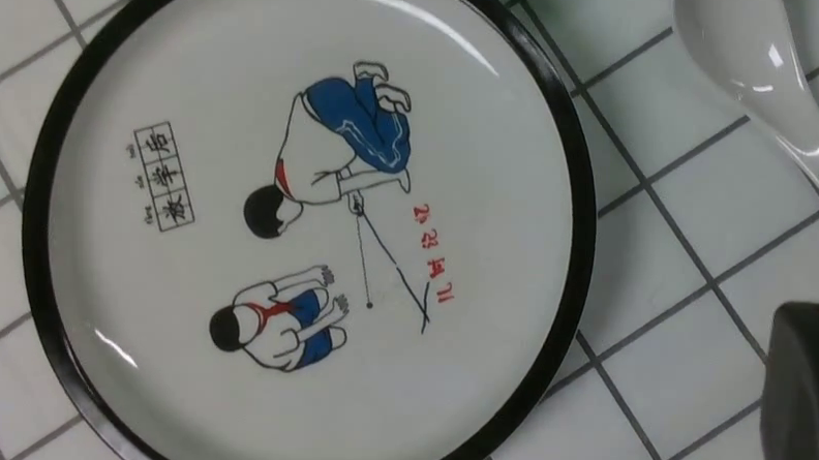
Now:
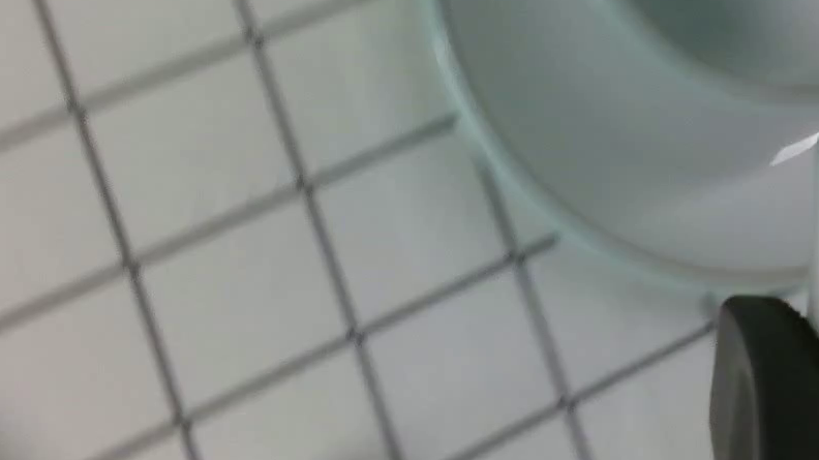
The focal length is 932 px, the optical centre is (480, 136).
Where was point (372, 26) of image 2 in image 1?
out of view
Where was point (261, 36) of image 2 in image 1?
out of view
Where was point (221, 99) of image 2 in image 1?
out of view
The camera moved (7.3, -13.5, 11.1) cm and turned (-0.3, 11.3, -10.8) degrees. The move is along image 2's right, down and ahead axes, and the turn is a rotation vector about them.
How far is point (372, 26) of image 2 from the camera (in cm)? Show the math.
Match in image 1: out of view, so can't triangulate
Estimated depth: about 25.1 cm
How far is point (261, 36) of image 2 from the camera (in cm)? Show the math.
Match in image 1: out of view, so can't triangulate
Estimated depth: about 24.6 cm
